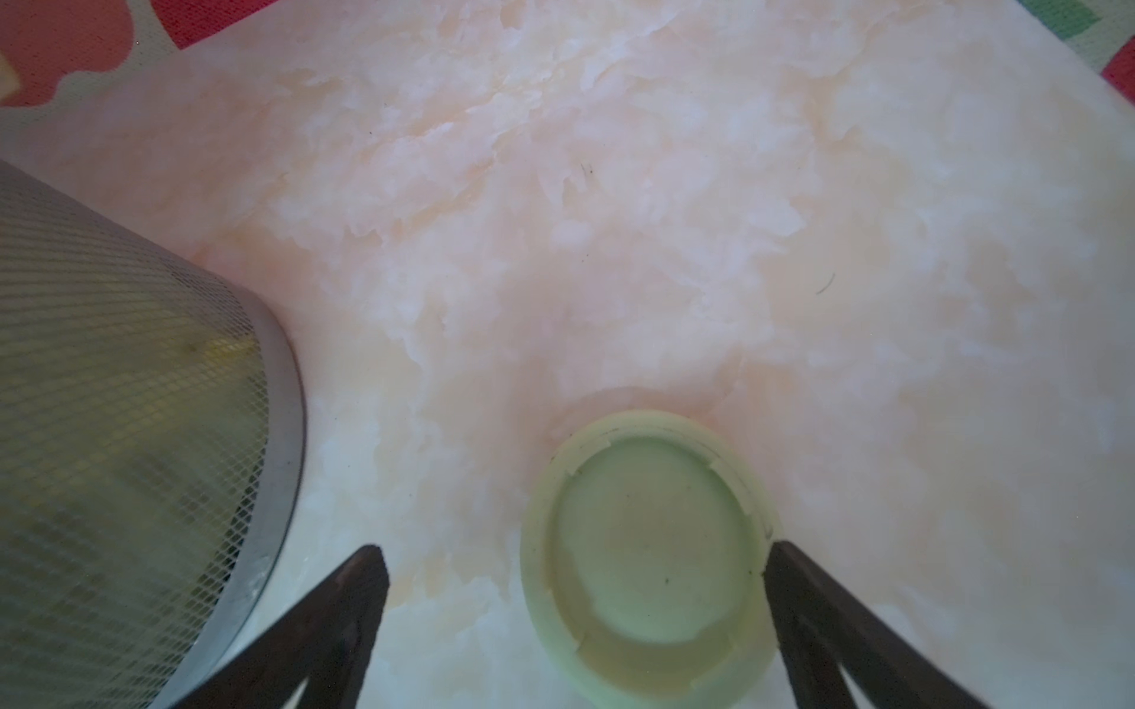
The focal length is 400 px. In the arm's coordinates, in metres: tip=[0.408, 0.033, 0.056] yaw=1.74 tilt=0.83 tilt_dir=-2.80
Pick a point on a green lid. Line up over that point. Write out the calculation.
Green lid: at (651, 553)
Going straight down, the gripper lands at: (593, 548)
Offset right in the picture ≈ 0.018 m
Offset up in the picture ≈ -0.001 m
Picture right, in the arm's axes = (cos(yaw), sin(yaw)) = (cos(1.74), sin(1.74)) = (-0.168, 0.986)
Picture up, in the arm's axes = (-sin(yaw), cos(yaw)) = (-0.986, -0.168)
Move = offset right × picture right + offset up × picture up = 0.018 × (-0.168, 0.986) + (-0.001) × (-0.986, -0.168) = (-0.002, 0.018) m
Target = tip + move = (0.408, 0.033) + (-0.002, 0.018) = (0.406, 0.051) m
Distance to move = √((-0.002)² + 0.018²) = 0.018 m
Lined up to begin with (within 0.02 m)? 0.018 < 0.02, so yes
